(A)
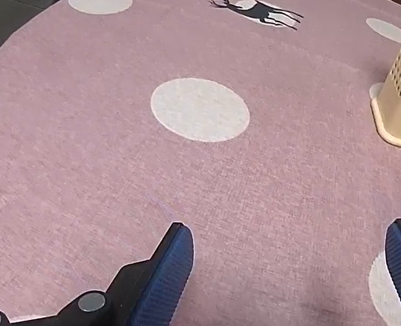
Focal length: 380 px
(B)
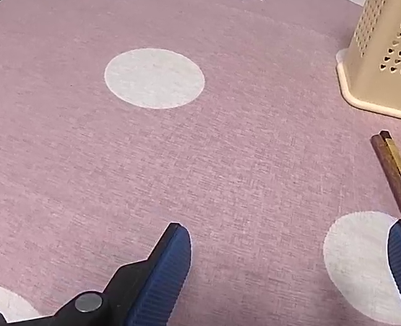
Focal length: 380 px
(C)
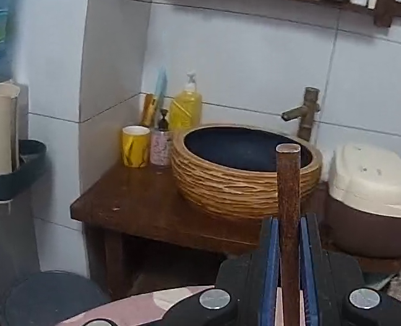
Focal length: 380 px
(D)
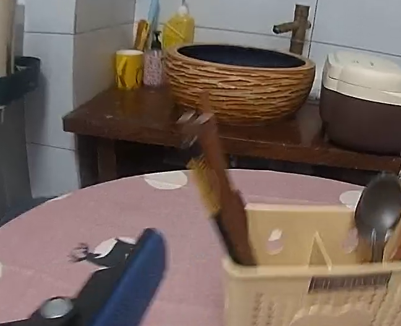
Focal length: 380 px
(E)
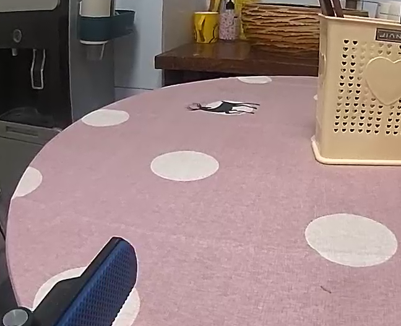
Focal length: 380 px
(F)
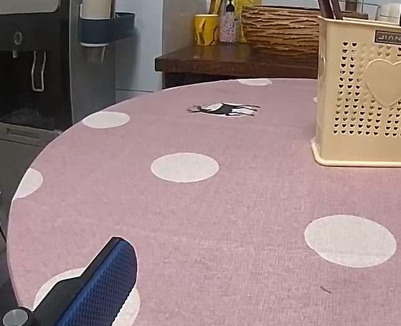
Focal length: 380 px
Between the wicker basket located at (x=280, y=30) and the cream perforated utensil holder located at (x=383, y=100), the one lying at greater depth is the wicker basket.
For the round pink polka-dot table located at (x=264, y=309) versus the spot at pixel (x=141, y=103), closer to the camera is the round pink polka-dot table located at (x=264, y=309).
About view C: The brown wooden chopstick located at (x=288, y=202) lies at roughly 12 cm from the camera.
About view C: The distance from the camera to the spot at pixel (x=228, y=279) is 9 cm.
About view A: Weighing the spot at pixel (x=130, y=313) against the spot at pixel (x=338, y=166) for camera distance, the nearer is the spot at pixel (x=130, y=313).
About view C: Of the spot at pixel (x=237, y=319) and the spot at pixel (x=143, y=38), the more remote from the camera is the spot at pixel (x=143, y=38).
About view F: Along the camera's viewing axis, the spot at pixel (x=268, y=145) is 44 cm out.
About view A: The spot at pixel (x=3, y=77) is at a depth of 25 cm.
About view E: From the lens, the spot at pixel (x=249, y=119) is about 53 cm away.
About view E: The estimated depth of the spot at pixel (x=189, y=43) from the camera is 123 cm.
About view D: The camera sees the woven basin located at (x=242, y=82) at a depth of 79 cm.
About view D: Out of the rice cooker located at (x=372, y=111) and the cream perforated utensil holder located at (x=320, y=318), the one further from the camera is the rice cooker.
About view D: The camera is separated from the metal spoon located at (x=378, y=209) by 24 cm.
